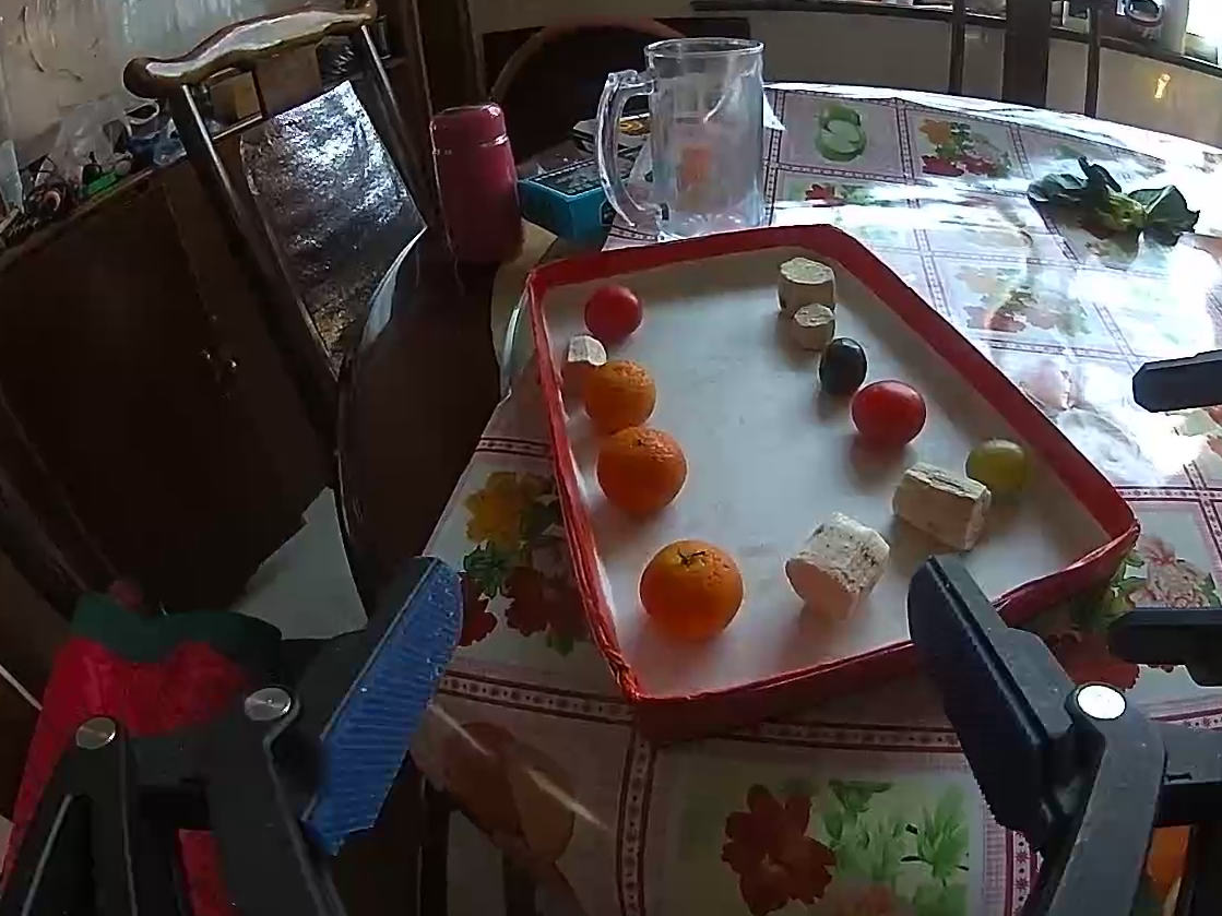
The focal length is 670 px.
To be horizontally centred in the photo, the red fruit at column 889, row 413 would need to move left.
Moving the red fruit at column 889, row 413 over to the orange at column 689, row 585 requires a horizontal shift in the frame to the left.
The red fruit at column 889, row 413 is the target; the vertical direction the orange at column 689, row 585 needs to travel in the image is up.
